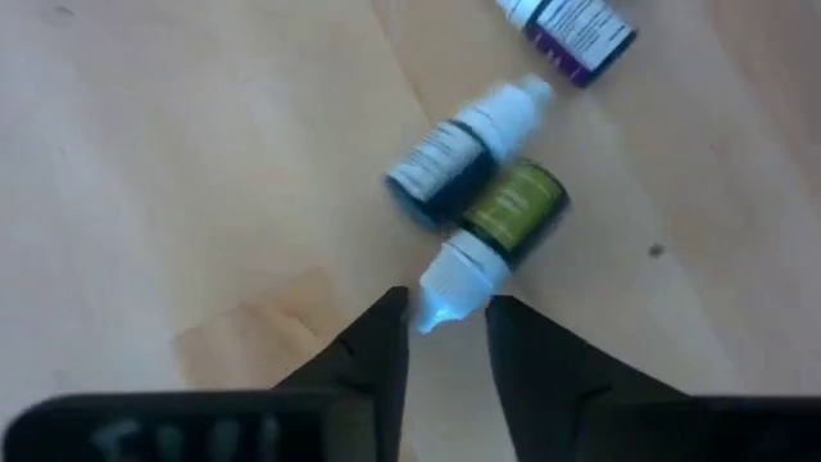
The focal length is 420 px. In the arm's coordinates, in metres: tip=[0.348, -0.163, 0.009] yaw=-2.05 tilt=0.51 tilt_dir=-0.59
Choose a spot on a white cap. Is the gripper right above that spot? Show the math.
White cap: pixel (463, 277)
Spot straight below the gripper: (452, 307)
Error right in the image ~ 0.000 m
Error up in the image ~ 0.007 m
Image right, in the arm's axes = (cos(yaw), sin(yaw)) = (cos(-2.05), sin(-2.05)) = (-0.461, -0.887)
Image up, in the arm's axes = (-sin(yaw), cos(yaw)) = (0.887, -0.461)
Move = error right * image right + error up * image up = 0.000 * (-0.461, -0.887) + 0.007 * (0.887, -0.461) = (0.006, -0.003) m
New position = tip + move = (0.348, -0.163) + (0.006, -0.003) = (0.354, -0.166) m
Length of the move = sqrt(0.006**2 + (-0.003)**2) = 0.007 m
Lined up (within 0.02 m)? 0.007 < 0.02, so yes
